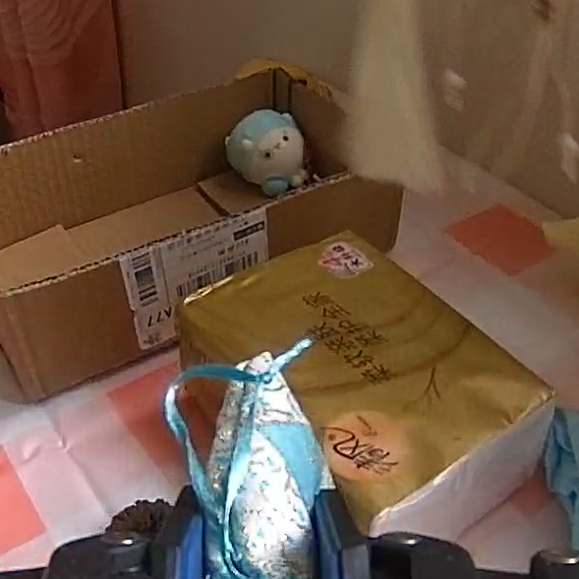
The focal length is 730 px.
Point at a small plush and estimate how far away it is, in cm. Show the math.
Location: (265, 152)
Edge pixels: (235, 171), (302, 135)
Apparent size = sqrt((302 - 235)^2 + (171 - 135)^2) = 76 px
True size ≈ 4.6 cm
Distance from the camera = focal length * true size / apparent size = 730 * 4.6 / 76 = 44.2 cm
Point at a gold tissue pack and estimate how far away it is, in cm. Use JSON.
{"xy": [371, 378], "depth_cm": 26.7}
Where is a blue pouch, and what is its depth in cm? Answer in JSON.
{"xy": [260, 506], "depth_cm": 13.1}
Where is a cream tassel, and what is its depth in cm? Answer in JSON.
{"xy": [393, 93], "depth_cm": 22.1}
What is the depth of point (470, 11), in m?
0.440
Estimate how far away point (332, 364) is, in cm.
27.3
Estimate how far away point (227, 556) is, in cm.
12.5
